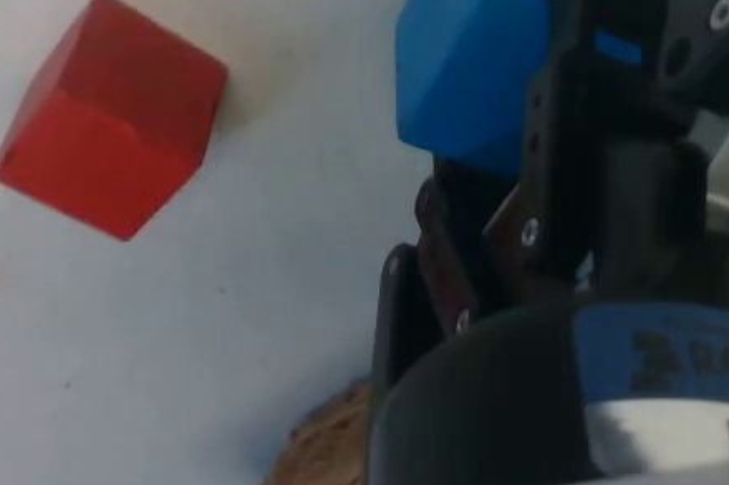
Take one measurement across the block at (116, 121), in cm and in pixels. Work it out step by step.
Physical span ~ 6.8 cm
Endpoints: (69, 216), (163, 28)
Span in the image = sqrt((163 - 69)**2 + (216 - 28)**2) = 210 px
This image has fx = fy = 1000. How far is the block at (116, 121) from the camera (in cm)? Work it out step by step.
Depth = focal length * physical span / span in the image = 1000 * 6.8 / 210 = 32.4 cm
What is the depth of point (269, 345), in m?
0.460
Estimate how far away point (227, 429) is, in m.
0.512
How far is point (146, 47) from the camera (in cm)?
32.2
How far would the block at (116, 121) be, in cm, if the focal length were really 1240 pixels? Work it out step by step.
Depth = focal length * physical span / span in the image = 1240 * 6.8 / 210 = 40.2 cm
